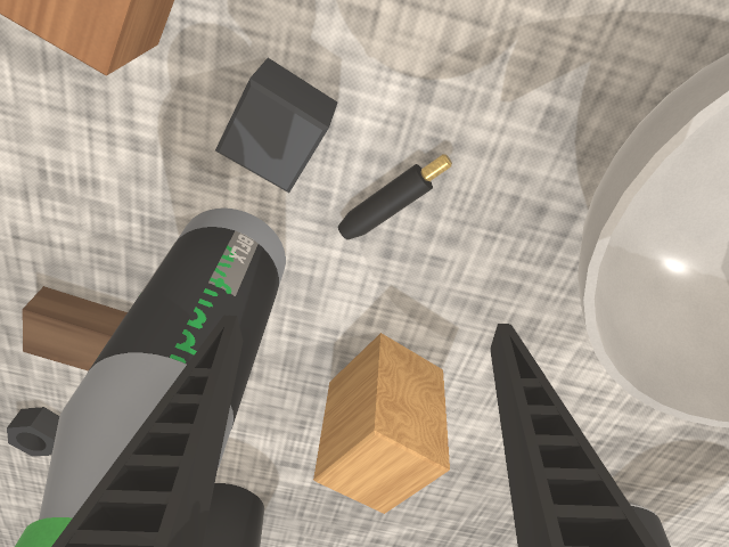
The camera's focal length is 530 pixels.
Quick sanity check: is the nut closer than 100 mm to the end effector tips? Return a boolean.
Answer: false
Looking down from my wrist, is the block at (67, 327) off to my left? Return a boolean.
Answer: true
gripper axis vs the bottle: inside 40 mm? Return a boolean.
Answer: false
